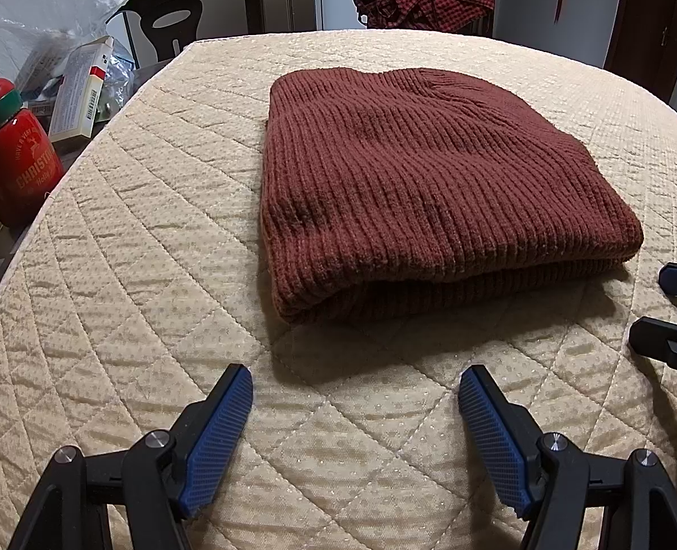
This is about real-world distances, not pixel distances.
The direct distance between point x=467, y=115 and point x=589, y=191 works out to 80 mm.
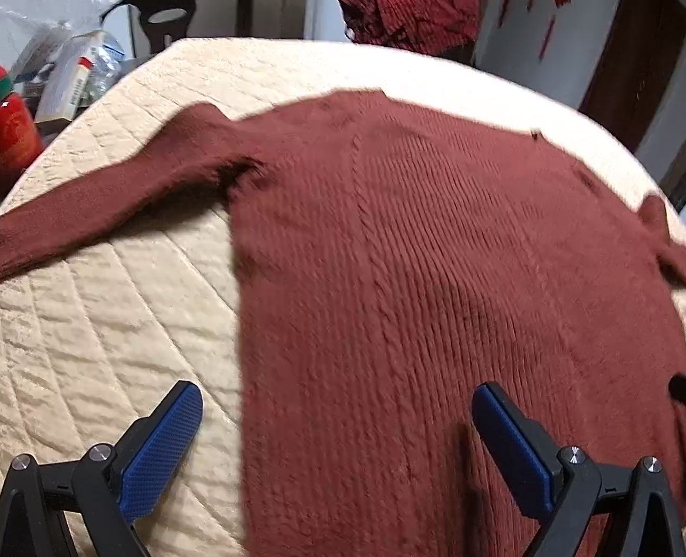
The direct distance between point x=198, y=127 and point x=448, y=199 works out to 168 mm.
